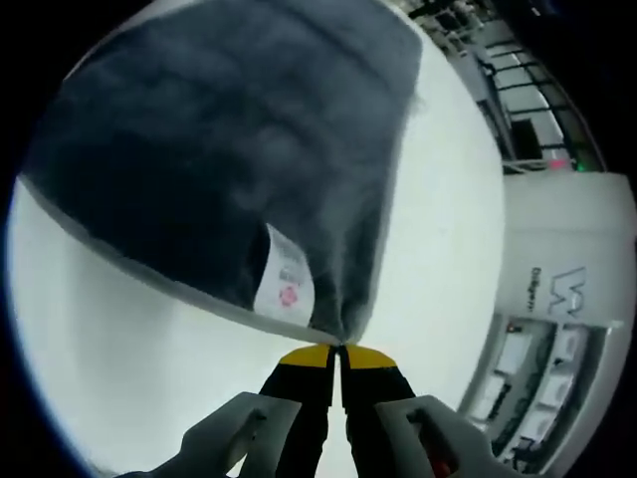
### What distance separates the spot at pixel (510, 198) from the spot at pixel (449, 266)?
A. 376.7 centimetres B. 560.9 centimetres C. 253.0 centimetres D. 169.9 centimetres
C.

### Which lies at a shorter distance from the camera: the spot at pixel (449, 266) or the spot at pixel (181, 223)?
A. the spot at pixel (449, 266) B. the spot at pixel (181, 223)
B.

### Camera distance of the spot at pixel (417, 78)?
A. 7.8 centimetres B. 28.0 centimetres C. 18.3 centimetres D. 11.9 centimetres
B.

### The spot at pixel (210, 168) or the spot at pixel (314, 234), farther from camera?
A. the spot at pixel (210, 168) B. the spot at pixel (314, 234)
B.

### Does the spot at pixel (166, 235) lie beyond 7.3 centimetres of the camera?
A. Yes B. No
A.

### Report the point-to-point distance between the spot at pixel (417, 78) and the spot at pixel (210, 168).
A. 21.6 centimetres B. 40.3 centimetres
B.

